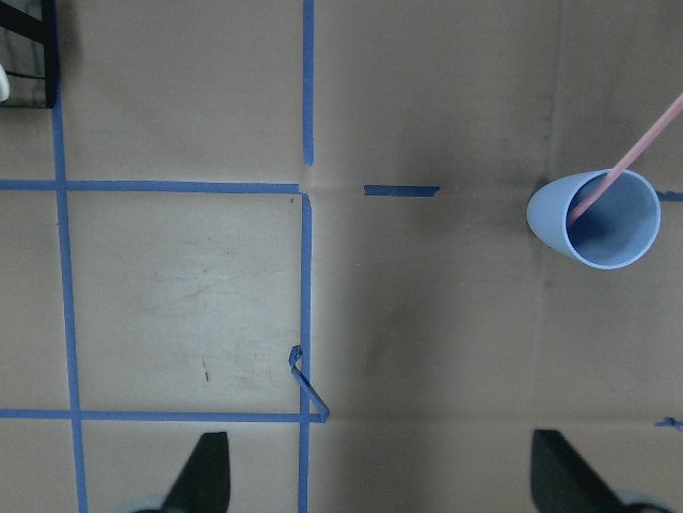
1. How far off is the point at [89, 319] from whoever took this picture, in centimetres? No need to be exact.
50
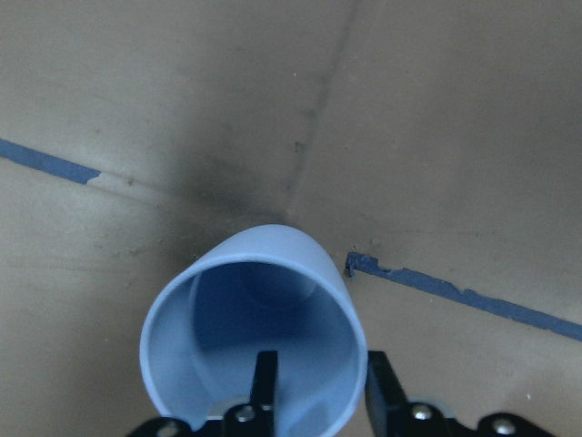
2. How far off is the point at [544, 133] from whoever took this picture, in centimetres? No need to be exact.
24
